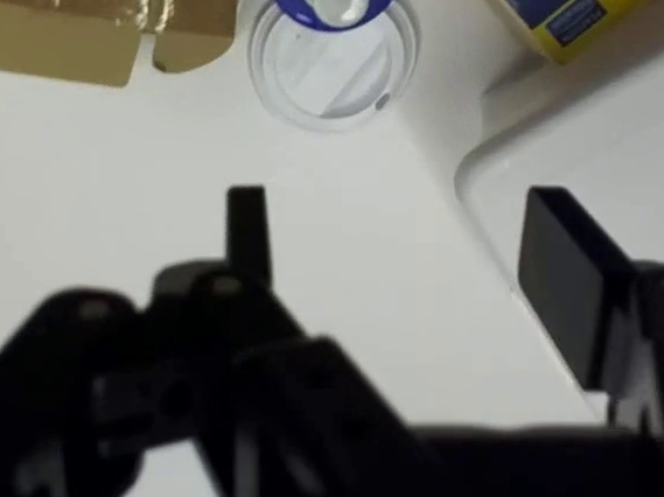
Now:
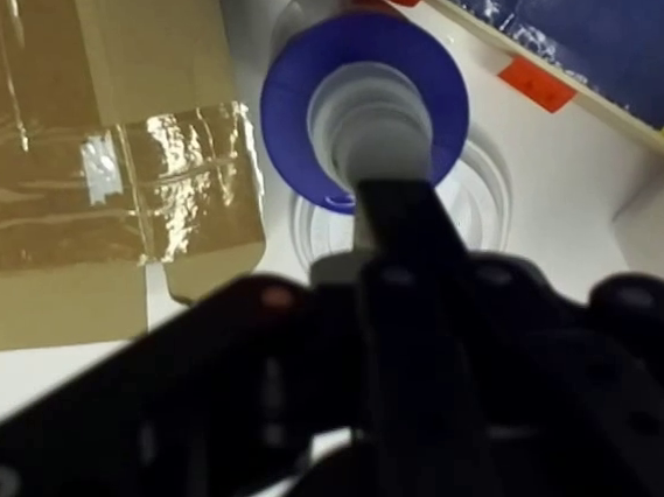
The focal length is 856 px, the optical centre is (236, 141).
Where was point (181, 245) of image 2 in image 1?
[171, 22]
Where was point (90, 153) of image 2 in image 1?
out of view
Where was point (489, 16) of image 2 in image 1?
out of view
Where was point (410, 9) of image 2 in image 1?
out of view
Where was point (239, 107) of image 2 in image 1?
out of view
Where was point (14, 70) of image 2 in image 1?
out of view
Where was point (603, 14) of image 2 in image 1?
out of view
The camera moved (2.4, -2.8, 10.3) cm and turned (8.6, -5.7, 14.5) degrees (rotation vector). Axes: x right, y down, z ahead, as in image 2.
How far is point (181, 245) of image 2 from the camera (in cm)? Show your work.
Same point in image 1: (171, 22)
Lens distortion: small
Without the rotation = (171, 22) rotated by (-8.6, 5.7, -14.5) degrees = (244, 159)
Disparity in y = 159 - 245 = -86 px
Pixels from centre = 159 - 141 = 18 px
Depth = (focal length × move down - pixels from centre × move ahead) / disparity = (856 × (-2.8) - 18 × 10.3) / (-86) = (-2396.8 - 185.4) / (-86) = -2582.2 / (-86) = 30.0 cm
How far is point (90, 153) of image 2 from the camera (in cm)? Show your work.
Same point in image 1: out of view, so can't triangulate
Depth ≈ 29.4 cm
